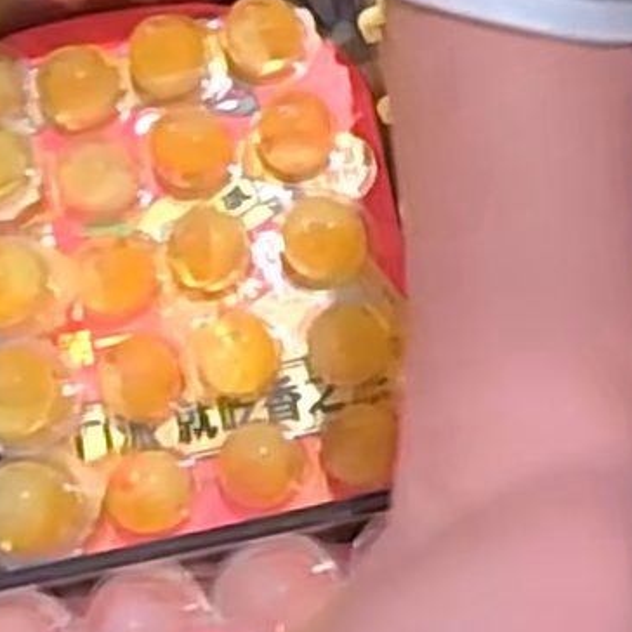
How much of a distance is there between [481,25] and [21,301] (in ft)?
1.228

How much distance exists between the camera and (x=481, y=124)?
29.4 cm

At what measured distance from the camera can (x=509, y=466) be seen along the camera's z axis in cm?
29.6

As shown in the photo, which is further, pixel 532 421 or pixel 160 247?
pixel 160 247

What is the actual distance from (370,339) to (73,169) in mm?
178

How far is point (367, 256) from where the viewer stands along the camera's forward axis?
0.657 meters

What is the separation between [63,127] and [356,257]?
0.571 feet

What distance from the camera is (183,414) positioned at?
0.649 metres

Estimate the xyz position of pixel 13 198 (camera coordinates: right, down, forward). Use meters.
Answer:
(-0.151, -0.059, 0.636)

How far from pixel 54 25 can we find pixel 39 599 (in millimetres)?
313

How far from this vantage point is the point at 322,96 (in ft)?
2.212

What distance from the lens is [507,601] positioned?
0.293m

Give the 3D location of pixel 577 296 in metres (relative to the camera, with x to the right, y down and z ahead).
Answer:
(0.063, -0.005, 0.296)

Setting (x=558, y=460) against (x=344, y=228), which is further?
(x=344, y=228)

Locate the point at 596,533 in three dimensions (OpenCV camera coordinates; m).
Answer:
(0.067, 0.052, 0.294)

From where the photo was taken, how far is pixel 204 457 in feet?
2.124

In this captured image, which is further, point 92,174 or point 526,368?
point 92,174

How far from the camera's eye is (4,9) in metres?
0.686

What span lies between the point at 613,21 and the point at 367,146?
0.368 meters

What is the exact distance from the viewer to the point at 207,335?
2.123ft

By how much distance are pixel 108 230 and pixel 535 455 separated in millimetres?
416
